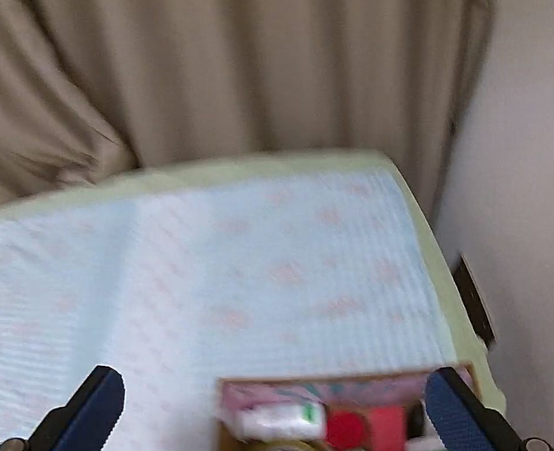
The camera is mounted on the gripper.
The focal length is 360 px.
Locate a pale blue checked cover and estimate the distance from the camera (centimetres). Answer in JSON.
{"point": [185, 290], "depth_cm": 58.4}
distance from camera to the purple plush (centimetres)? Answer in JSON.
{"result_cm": null}
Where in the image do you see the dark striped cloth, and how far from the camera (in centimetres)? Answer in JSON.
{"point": null, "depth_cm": null}
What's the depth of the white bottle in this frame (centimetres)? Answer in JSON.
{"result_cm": 37.9}
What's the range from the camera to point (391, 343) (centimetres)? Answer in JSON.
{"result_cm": 47.8}
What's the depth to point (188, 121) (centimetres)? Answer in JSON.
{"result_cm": 84.2}
